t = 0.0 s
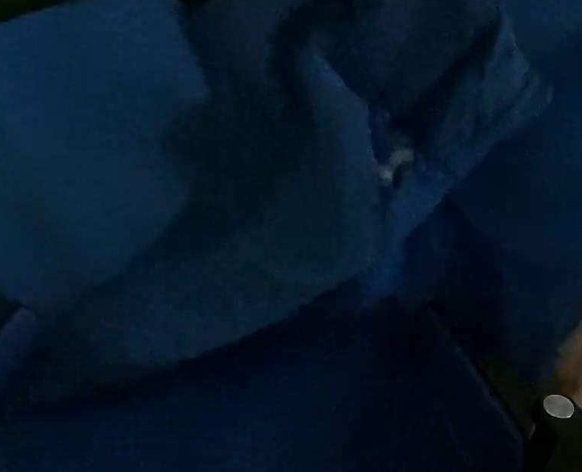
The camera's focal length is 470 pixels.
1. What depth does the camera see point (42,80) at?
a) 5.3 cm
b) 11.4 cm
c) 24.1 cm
b
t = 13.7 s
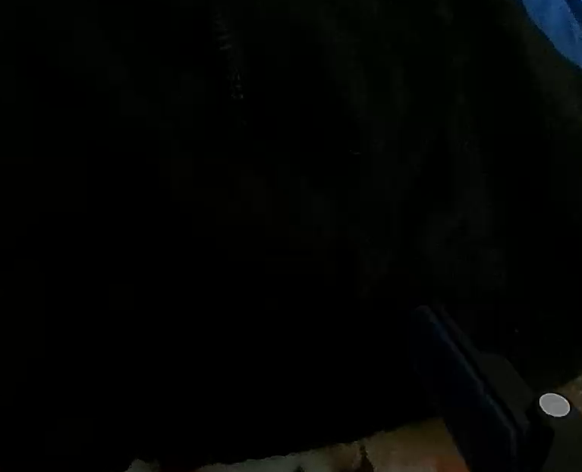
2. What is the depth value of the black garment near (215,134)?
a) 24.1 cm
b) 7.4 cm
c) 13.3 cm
c
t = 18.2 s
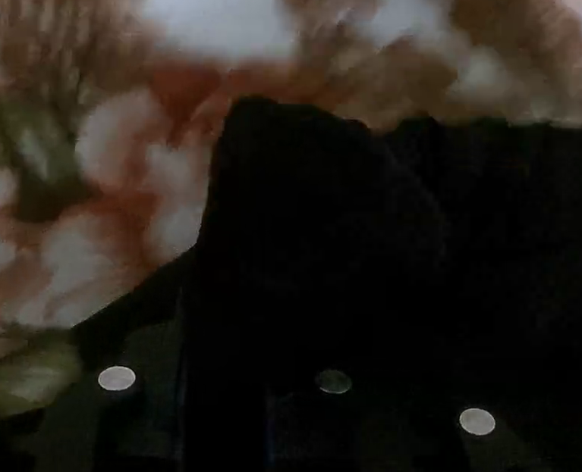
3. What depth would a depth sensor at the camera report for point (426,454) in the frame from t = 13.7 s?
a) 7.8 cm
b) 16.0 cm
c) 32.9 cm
b
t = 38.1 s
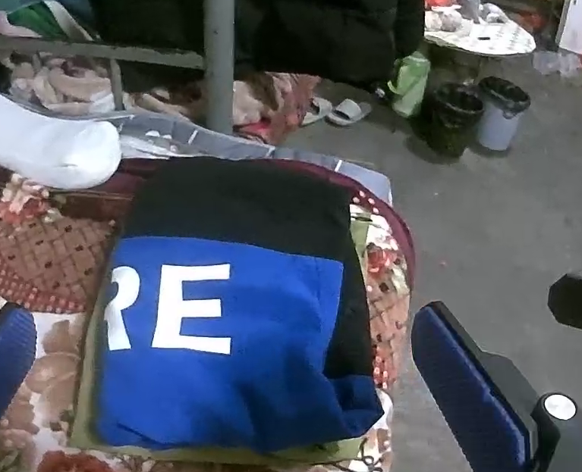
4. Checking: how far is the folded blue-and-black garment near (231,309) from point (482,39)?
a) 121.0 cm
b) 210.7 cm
b
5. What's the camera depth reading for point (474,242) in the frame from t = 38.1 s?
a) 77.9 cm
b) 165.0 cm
b
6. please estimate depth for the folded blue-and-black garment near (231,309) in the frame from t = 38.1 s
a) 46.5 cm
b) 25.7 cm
a
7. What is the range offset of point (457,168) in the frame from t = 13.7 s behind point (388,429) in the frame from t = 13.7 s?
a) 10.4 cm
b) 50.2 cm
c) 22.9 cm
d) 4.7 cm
d
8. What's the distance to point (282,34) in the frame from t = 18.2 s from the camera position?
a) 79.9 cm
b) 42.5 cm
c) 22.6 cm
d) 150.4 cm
c
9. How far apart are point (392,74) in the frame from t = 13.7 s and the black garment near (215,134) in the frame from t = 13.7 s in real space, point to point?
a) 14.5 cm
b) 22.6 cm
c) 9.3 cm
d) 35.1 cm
c
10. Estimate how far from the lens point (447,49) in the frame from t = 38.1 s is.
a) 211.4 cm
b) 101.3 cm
a
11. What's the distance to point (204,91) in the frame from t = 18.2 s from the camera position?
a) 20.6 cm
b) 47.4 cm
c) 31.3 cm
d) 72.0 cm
a
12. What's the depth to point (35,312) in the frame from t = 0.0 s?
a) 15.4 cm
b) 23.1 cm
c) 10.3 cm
c
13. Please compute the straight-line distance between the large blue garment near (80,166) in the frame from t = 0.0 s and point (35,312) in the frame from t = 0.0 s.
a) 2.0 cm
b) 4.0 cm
b
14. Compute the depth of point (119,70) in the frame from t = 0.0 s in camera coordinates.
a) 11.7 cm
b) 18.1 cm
a
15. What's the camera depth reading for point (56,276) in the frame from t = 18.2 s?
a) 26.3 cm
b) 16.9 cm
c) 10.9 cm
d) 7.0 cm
b
